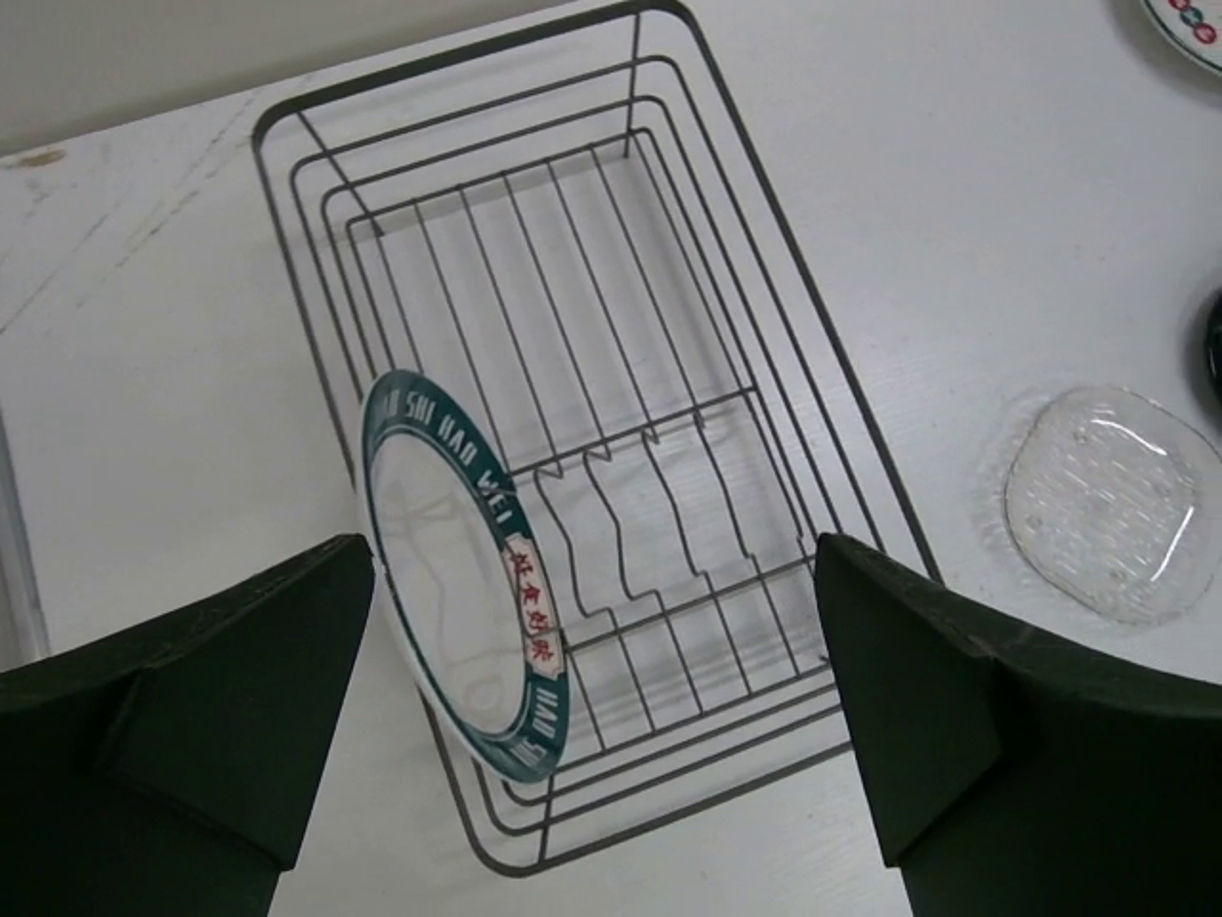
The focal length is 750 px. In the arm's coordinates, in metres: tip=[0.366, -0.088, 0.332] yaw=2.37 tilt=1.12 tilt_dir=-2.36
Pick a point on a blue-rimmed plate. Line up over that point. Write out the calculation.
Blue-rimmed plate: at (449, 574)
Where the gripper would land: (593, 616)
Error right in the picture ≈ -0.087 m
Error up in the picture ≈ 0.025 m
Picture right, in the arm's axes = (cos(yaw), sin(yaw)) = (cos(2.37), sin(2.37)) = (-0.717, 0.697)
Picture up, in the arm's axes = (-sin(yaw), cos(yaw)) = (-0.697, -0.717)
Move = error right × picture right + error up × picture up = -0.087 × (-0.717, 0.697) + 0.025 × (-0.697, -0.717) = (0.045, -0.079) m
Goal = tip + move = (0.366, -0.088) + (0.045, -0.079) = (0.411, -0.167) m
Distance to move = √(0.045² + (-0.079)²) = 0.091 m
Lined up before moving (within 0.02 m)? 0.091 ≥ 0.02, so no
